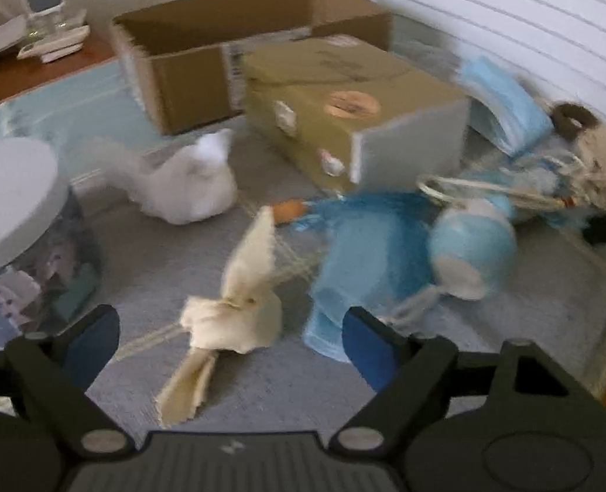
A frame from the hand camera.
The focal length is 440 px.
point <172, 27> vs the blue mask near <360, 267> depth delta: 18.8 cm
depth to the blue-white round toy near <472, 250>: 19.1 cm
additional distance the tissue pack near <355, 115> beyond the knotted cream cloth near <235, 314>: 4.1 cm
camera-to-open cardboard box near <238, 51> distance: 29.7 cm
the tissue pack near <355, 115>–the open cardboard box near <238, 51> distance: 12.7 cm
